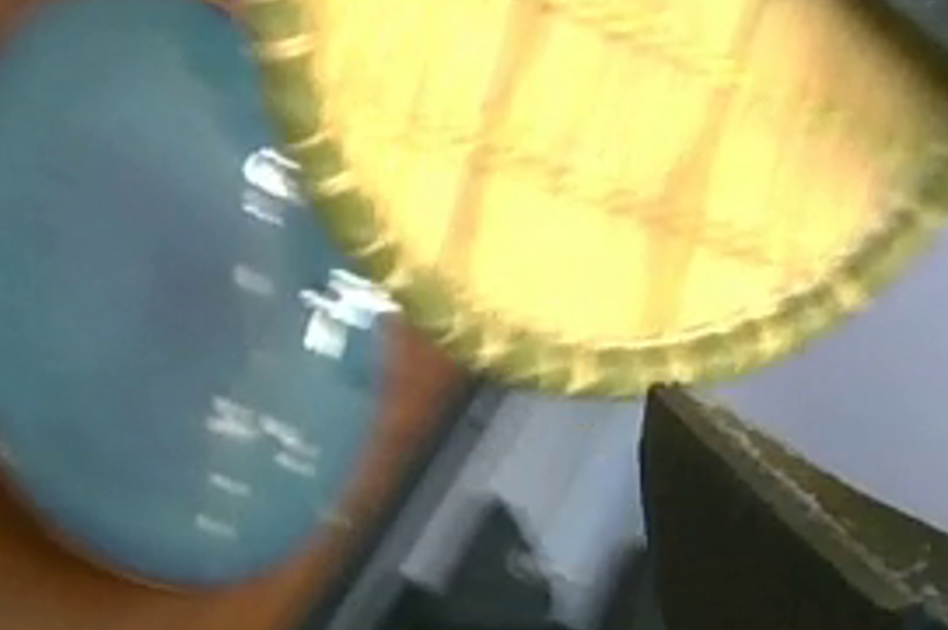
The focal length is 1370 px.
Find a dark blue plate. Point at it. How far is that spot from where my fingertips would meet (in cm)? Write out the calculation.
Where the fingertips would meet: at (261, 408), depth ≈ 14.8 cm
Dark blue plate: at (162, 344), depth ≈ 47.4 cm
Ahead = object depth − fingertip depth = 47.4 − 14.8 = 32.6 cm
Right of the fingertips ≈ -5.2 cm
Down from the fingertips ≈ 3.2 cm
Straight-line distance = √(ahead² + right² + down²) = √(32.6² + (-5.2)² + 3.2²) = 33.2 cm
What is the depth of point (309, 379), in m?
0.516
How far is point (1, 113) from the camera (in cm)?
42.2
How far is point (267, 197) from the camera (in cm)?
52.7
